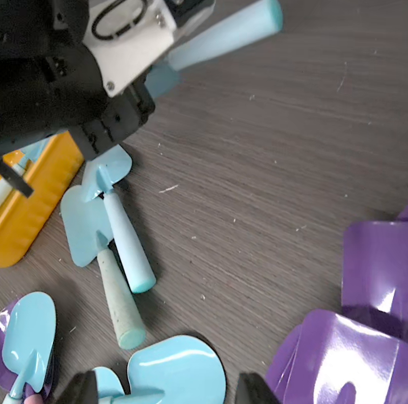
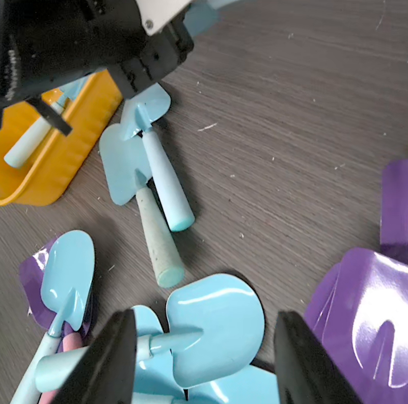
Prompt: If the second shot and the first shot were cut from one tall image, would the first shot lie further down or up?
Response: up

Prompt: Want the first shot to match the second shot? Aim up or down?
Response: down

